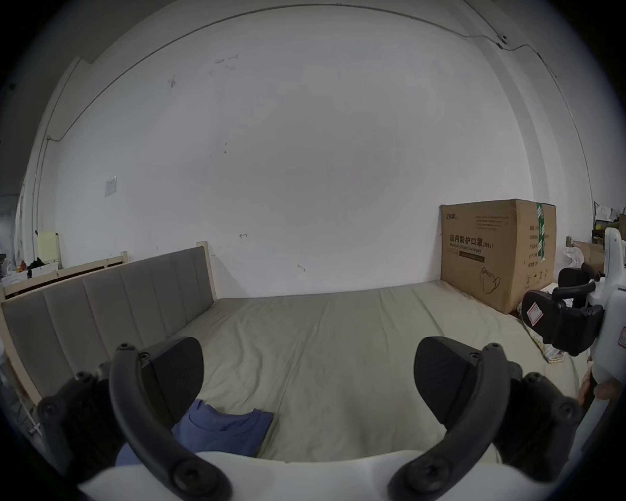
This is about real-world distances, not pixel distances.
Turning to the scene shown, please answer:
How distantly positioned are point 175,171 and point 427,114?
178.7cm

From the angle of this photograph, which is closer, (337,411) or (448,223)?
(337,411)

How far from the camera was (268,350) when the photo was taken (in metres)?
0.596

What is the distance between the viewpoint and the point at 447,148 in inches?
39.32

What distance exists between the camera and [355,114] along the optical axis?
0.989 metres

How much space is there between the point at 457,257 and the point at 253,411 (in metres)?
1.209

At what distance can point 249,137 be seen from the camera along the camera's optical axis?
1013 mm

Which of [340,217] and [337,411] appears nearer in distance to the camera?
[337,411]

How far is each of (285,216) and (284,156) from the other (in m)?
0.355

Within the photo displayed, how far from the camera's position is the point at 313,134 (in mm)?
1014

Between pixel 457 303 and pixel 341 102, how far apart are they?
1.315 meters

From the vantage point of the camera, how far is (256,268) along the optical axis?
3.691 feet

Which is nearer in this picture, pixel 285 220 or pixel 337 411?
pixel 337 411

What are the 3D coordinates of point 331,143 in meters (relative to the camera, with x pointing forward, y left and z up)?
(1.022, -0.111, 0.629)

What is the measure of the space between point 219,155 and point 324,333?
1.158 meters

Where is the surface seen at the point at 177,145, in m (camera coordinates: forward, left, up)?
(1.002, 0.946, 0.740)

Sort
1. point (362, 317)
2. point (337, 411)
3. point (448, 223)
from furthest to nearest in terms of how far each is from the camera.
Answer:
point (448, 223)
point (362, 317)
point (337, 411)

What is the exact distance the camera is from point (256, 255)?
1.114 m

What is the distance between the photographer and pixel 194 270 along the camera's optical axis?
922mm

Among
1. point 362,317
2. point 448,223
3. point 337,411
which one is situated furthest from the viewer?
point 448,223

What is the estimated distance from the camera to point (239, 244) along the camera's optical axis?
1103 mm

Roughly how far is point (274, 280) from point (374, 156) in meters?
0.963

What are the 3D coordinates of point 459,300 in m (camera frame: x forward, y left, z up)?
(0.765, -0.735, -0.250)
